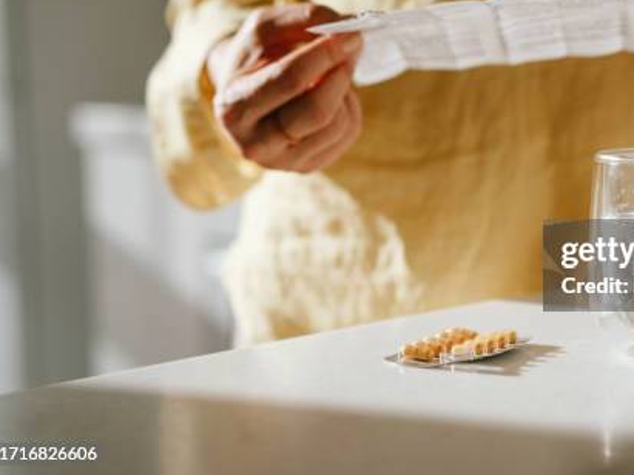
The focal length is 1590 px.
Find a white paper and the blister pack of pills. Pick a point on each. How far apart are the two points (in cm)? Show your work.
White paper: pixel (560, 20), depth ~ 88.2 cm
Blister pack of pills: pixel (457, 347), depth ~ 80.0 cm
Offset across the image ~ 18.1 cm
Depth offset = 88.2 - 80.0 = 8.2 cm
Total distance = sqrt(offset across the image**2 + depth offset**2) = sqrt(18.1**2 + 8.2**2) = 19.9 cm
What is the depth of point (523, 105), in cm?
104.9
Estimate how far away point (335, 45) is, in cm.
90.2
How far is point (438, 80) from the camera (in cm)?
105.2
